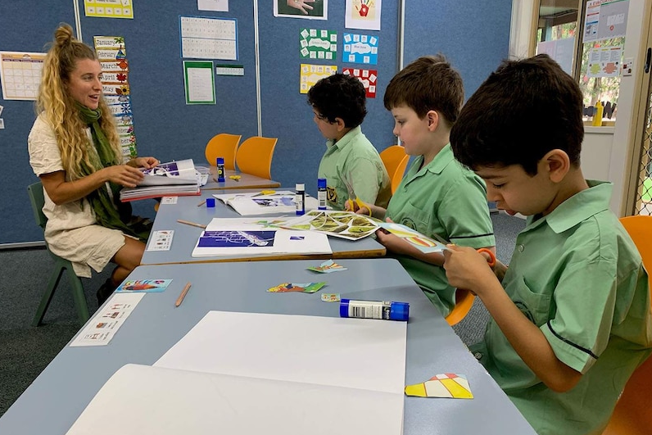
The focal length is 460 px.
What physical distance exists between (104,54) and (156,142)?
2.43ft

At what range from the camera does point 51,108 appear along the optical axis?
1.88m

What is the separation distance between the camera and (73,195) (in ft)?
6.10

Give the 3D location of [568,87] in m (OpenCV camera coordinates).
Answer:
(0.41, -0.22, 0.78)

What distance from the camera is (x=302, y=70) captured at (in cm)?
393

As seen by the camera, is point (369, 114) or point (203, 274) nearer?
point (203, 274)

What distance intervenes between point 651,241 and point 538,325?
25 centimetres

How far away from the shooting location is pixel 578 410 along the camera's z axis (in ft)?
2.60

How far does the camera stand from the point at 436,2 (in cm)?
413

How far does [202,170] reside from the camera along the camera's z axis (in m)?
2.84

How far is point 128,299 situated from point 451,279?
608 millimetres

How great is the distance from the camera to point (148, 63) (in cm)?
360

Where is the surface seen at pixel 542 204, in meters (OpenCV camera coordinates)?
(0.40, -0.02, 0.84)

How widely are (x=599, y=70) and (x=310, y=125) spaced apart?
232 cm

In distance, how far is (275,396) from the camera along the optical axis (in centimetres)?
54

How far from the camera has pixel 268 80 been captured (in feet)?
12.8

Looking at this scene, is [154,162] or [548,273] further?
[154,162]

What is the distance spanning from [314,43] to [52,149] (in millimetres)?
2602

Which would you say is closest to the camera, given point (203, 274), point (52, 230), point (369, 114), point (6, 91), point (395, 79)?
point (203, 274)

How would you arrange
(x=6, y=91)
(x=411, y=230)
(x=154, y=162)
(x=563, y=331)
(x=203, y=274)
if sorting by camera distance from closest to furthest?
(x=563, y=331)
(x=203, y=274)
(x=411, y=230)
(x=154, y=162)
(x=6, y=91)

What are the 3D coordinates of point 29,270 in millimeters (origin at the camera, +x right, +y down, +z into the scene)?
(-1980, 355, 3084)

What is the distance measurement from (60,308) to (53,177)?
0.97 meters

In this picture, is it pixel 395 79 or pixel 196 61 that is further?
pixel 196 61
